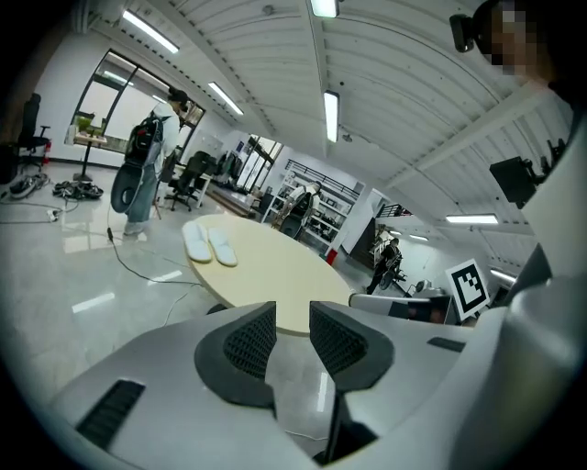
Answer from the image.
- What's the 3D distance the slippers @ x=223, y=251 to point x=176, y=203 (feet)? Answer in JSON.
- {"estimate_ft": 9.3}
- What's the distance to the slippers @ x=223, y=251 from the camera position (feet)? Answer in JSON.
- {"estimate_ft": 1.6}
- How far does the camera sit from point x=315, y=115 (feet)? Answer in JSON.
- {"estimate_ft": 7.7}
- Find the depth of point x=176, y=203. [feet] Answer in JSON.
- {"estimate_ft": 7.5}
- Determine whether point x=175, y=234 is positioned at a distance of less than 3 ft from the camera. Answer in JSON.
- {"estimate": false}
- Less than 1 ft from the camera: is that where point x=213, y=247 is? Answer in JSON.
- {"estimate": false}
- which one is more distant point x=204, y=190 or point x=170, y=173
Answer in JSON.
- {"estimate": "point x=204, y=190"}
